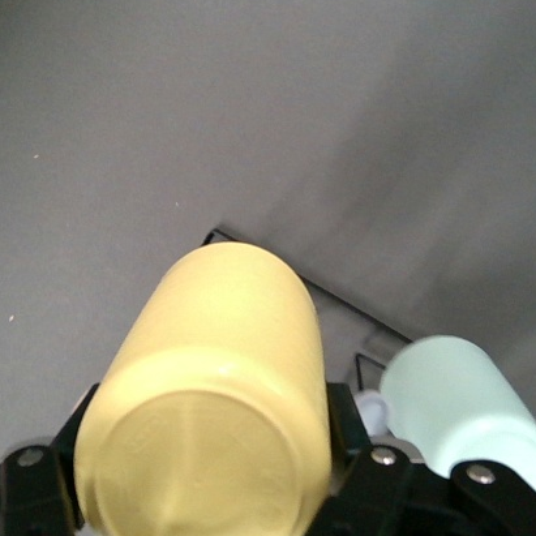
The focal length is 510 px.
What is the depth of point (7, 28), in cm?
36.1
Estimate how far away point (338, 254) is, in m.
0.38
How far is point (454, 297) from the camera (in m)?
0.38
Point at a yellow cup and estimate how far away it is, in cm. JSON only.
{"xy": [204, 442], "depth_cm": 11.5}
